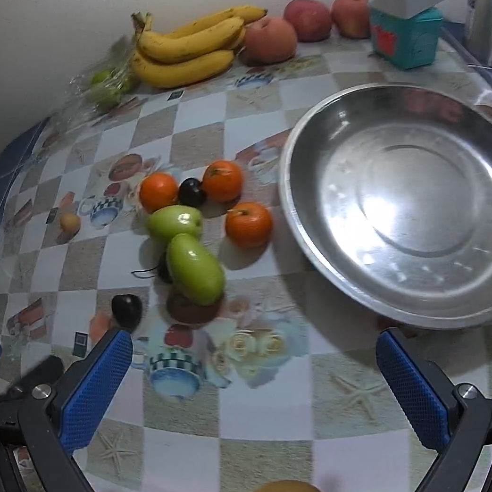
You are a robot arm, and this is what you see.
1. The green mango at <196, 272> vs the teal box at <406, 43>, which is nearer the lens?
green mango
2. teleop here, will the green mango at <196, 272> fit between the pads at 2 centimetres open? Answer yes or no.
no
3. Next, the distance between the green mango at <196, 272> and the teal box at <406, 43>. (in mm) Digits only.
352
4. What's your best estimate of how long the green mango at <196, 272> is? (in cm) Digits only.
5.4
